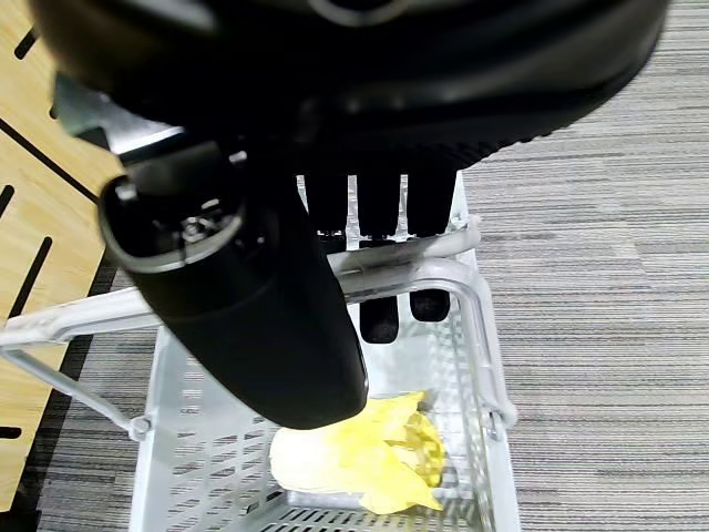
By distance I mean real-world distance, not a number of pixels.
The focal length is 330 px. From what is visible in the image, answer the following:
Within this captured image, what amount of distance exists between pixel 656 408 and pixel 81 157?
44.95 inches

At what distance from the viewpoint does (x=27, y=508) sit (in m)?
0.56

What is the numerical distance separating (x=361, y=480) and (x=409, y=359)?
0.16m

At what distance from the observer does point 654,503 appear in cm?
47.2

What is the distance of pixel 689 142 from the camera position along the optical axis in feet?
2.47

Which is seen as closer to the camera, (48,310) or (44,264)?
(48,310)

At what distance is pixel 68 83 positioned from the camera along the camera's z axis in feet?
0.17

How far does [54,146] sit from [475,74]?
851 mm

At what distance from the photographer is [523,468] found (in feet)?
1.69

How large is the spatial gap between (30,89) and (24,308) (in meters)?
0.39

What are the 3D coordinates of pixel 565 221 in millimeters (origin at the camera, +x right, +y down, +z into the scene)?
(446, -118, 703)

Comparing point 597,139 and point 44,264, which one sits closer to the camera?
point 44,264

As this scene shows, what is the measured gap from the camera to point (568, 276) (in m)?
0.65

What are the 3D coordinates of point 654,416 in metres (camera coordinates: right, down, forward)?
(0.475, 0.219, 0.522)

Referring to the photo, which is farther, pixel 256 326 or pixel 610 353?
pixel 610 353

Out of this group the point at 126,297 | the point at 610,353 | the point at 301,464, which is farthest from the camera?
the point at 610,353

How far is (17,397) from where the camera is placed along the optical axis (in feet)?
1.74

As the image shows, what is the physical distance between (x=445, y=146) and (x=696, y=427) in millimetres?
726

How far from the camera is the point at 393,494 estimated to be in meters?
0.34

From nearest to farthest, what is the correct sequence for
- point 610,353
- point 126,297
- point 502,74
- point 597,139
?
point 502,74 < point 126,297 < point 610,353 < point 597,139

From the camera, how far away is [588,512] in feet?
1.57

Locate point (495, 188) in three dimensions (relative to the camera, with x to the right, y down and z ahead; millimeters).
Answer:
(326, -202, 764)

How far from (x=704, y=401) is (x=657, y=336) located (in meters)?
0.11
